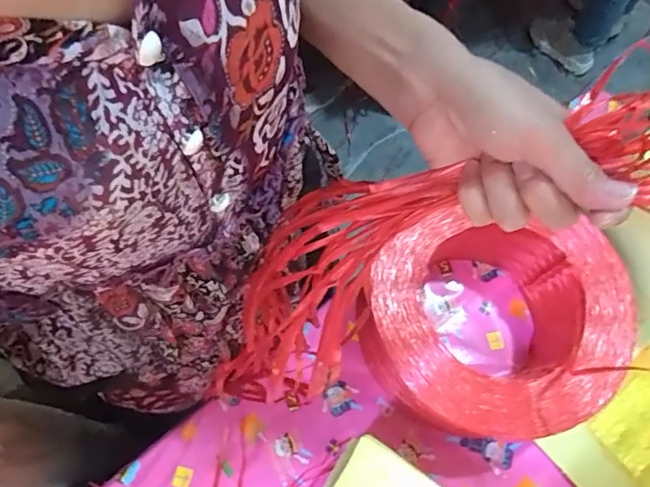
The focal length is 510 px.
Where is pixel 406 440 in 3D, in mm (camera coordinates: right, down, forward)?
(92, 223, 569)

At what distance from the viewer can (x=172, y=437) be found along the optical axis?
1.812ft

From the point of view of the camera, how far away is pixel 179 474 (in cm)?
53.9

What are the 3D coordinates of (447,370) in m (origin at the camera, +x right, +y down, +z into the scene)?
(0.116, 0.121, 0.482)

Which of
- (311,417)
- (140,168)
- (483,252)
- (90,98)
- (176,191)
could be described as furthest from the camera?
(483,252)

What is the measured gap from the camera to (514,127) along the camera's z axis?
26.2 centimetres

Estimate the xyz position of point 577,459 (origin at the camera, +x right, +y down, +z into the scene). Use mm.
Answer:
(282, 242, 564)

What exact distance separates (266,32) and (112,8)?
66 mm

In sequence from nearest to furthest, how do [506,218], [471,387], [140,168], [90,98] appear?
1. [90,98]
2. [140,168]
3. [506,218]
4. [471,387]

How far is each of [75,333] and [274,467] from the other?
0.957ft

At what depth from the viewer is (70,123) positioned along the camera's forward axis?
195 mm

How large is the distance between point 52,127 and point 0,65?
2.5 centimetres

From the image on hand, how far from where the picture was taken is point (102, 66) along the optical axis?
0.197 m

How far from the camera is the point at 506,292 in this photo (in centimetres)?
63.9

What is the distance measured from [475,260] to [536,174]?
1.263 ft

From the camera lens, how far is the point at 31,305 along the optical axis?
280 millimetres

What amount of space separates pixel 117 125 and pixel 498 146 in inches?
7.31

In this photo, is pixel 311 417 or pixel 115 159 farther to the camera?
pixel 311 417

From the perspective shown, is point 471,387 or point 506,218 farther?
point 471,387

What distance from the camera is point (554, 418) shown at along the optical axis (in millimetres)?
473

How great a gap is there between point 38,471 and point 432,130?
52.3 centimetres

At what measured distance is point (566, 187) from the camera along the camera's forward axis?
268mm

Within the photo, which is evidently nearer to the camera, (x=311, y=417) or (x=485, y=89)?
(x=485, y=89)
